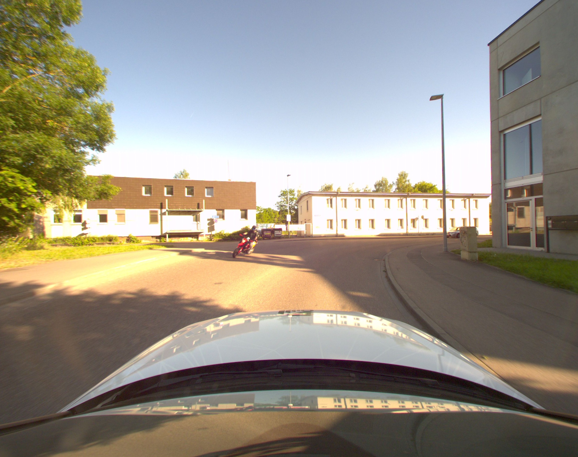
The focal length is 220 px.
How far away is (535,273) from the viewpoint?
5737 millimetres

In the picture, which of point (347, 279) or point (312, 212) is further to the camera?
point (312, 212)

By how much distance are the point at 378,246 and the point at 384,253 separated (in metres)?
4.80

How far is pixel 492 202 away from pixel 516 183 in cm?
132

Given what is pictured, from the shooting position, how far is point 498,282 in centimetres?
554

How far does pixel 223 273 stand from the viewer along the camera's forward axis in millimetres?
7278

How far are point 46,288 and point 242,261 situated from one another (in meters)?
5.85

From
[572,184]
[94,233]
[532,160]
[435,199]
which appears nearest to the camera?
[572,184]

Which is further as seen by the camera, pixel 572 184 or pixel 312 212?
pixel 312 212

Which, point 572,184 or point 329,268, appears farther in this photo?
point 572,184

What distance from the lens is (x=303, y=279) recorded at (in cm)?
646

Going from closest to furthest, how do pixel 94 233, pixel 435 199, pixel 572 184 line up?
1. pixel 572 184
2. pixel 94 233
3. pixel 435 199

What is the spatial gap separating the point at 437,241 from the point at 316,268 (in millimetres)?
21780

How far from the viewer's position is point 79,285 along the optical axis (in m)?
5.64

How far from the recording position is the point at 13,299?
14.8 ft

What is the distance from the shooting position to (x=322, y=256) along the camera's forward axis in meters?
11.8

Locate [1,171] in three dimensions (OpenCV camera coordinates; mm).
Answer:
(-9970, -1893, 7405)

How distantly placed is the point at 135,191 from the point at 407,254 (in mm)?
28512

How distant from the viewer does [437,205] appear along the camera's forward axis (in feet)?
113

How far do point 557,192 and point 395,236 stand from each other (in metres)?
24.3

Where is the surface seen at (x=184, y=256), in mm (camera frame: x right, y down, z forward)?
(-5688, 1505, 11385)

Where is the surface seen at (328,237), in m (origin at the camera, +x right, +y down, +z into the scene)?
(5.12, 1.44, 31.49)

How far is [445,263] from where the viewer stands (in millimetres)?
8540
